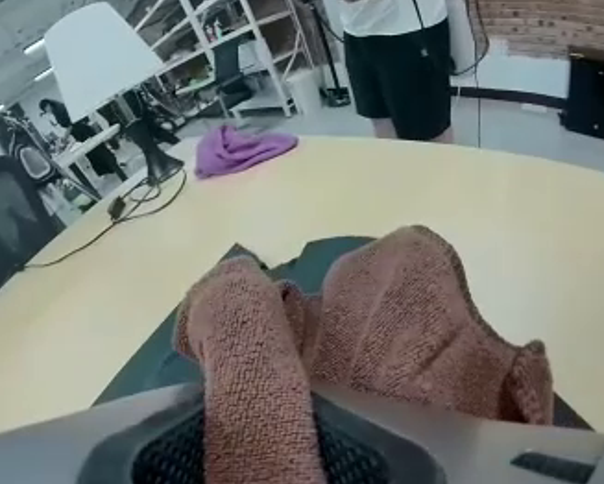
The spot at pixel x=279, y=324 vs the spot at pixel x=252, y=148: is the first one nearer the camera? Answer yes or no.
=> yes
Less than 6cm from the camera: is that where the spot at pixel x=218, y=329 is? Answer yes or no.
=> no
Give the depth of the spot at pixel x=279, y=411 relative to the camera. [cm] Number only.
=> 8
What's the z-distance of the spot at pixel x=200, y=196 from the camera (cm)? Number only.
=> 42
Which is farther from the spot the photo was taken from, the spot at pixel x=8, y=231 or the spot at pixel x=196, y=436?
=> spot at pixel x=8, y=231
